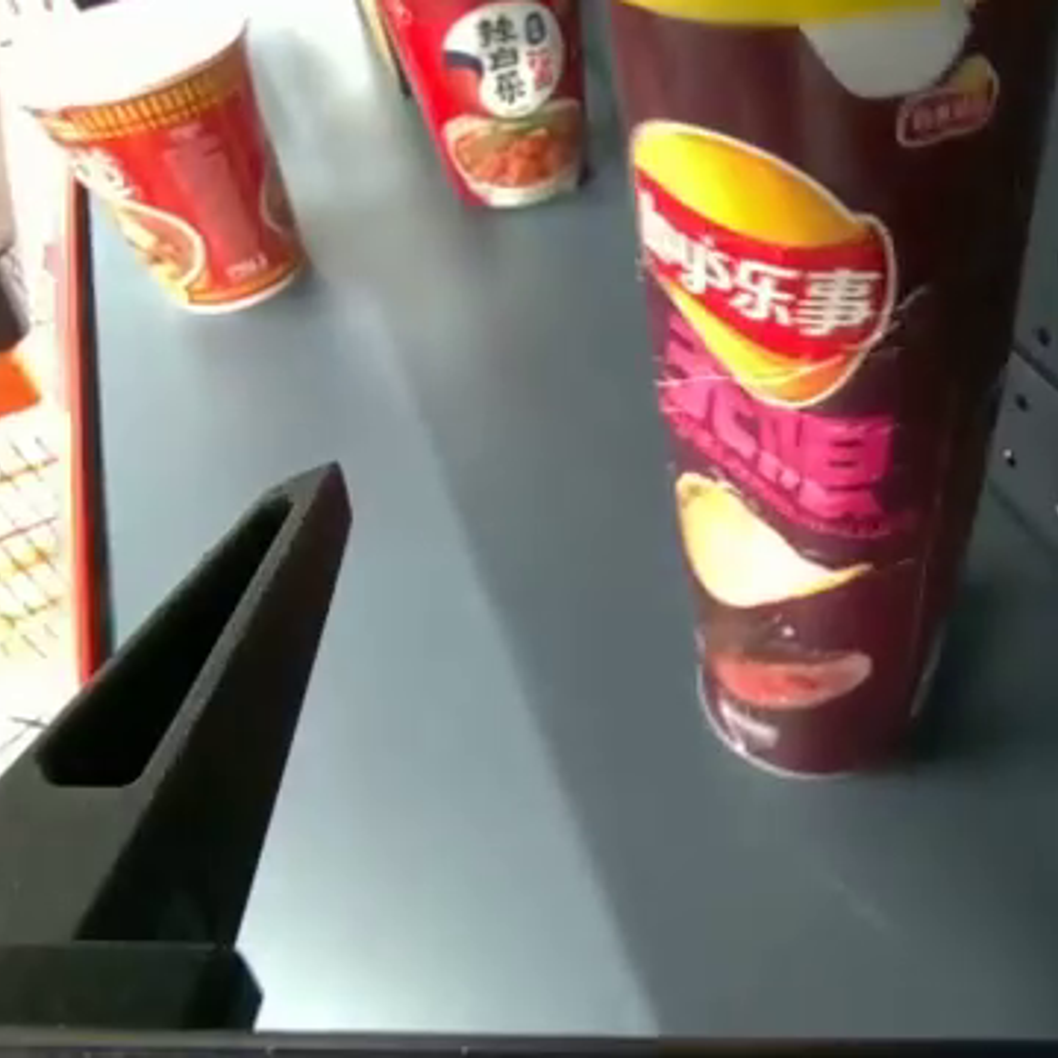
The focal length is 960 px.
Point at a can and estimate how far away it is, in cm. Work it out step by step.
Pixel: (492, 54)
Edges: (421, 104), (583, 104)
Span in pixels = 583 - 421 = 162 px
True span ≈ 7.2 cm
Distance from the camera = focal length * true span / span in pixels = 960 * 7.2 / 162 = 42.7 cm
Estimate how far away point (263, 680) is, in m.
0.10
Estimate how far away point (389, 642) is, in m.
0.31
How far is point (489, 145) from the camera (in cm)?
43.4
